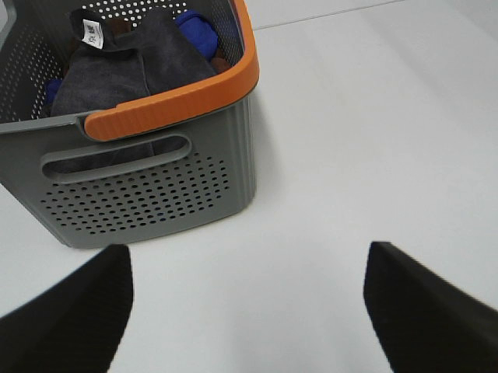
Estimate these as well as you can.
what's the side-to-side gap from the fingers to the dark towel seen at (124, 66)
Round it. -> left: 15 centimeters
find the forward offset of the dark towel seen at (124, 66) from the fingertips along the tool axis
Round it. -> 41 centimeters
